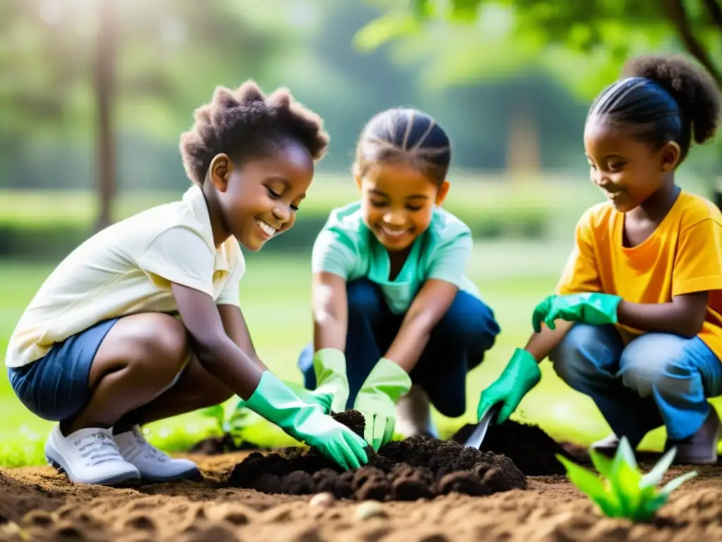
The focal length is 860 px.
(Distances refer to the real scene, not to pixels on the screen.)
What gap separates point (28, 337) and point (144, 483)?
19.8 inches

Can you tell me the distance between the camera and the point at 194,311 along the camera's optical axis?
216 cm

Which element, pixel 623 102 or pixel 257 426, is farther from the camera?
pixel 257 426

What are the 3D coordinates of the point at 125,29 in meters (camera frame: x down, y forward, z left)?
(-3.21, 11.37, 3.12)

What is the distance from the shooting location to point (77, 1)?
24.6 feet

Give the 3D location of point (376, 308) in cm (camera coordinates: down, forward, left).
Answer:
(12, 279, -5)

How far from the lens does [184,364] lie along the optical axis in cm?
236

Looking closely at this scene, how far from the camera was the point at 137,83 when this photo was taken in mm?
14227

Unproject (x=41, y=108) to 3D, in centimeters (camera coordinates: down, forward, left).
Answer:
(-305, 1605, 598)

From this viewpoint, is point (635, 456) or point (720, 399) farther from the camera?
point (720, 399)

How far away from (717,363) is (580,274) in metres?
0.50

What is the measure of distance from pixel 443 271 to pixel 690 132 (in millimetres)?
878

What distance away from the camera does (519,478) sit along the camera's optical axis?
2.10 m

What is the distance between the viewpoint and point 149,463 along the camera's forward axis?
241 cm

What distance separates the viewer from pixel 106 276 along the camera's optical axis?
2.32 meters

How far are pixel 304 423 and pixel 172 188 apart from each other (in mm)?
22735

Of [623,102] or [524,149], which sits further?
[524,149]

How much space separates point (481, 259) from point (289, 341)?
32.8ft

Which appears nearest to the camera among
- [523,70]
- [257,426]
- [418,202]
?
[418,202]

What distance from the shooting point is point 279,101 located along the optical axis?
7.76ft

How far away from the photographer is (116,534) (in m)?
1.52

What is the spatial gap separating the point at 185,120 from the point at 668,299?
1813cm

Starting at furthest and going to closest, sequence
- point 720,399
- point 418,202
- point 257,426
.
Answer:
1. point 720,399
2. point 257,426
3. point 418,202
